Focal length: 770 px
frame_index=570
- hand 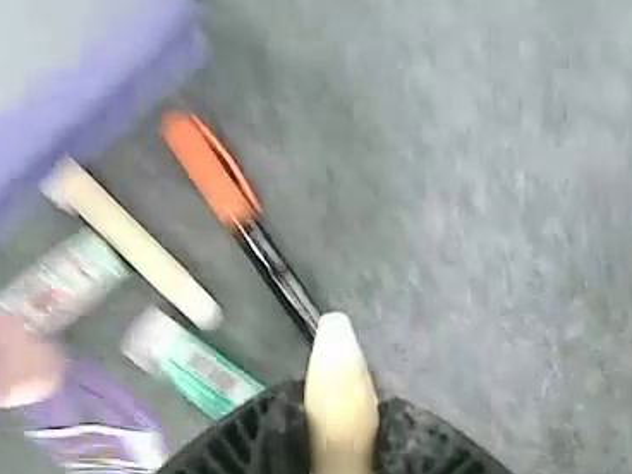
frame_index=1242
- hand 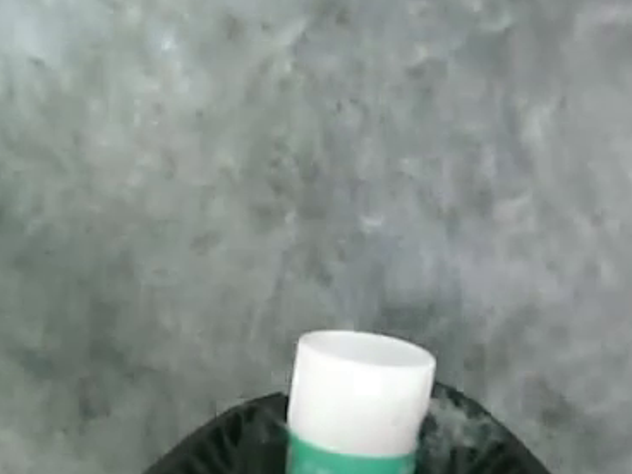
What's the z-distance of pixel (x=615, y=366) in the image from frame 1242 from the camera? About 12.2 centimeters.
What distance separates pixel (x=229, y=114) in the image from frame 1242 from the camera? About 12.7 centimeters.
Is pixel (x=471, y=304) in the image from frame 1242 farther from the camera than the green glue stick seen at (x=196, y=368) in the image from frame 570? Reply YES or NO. NO.
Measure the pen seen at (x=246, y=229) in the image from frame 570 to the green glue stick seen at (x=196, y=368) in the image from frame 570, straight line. About 5.5 centimeters.
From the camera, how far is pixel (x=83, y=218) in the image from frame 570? About 29.4 centimeters.
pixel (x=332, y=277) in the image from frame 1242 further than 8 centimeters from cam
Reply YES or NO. YES.
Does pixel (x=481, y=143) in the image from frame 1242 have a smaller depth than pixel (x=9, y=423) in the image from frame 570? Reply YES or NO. YES.
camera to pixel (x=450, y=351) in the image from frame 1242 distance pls About 12.6 centimeters.
